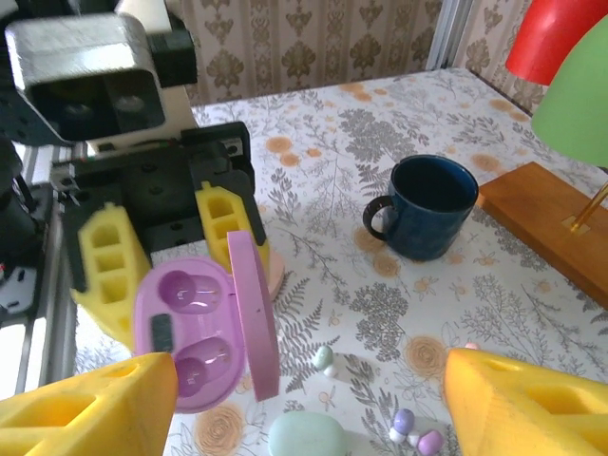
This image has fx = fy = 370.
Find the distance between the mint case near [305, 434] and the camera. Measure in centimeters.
Roughly 28 cm
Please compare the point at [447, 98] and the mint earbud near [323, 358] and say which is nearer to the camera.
The mint earbud near [323, 358]
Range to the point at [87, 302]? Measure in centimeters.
Roughly 15 cm
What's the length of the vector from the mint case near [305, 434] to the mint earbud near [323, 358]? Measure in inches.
Roughly 3 in
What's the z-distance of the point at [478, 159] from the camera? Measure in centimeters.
Roughly 55 cm
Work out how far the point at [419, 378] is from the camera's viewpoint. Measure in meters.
Roughly 0.33 m
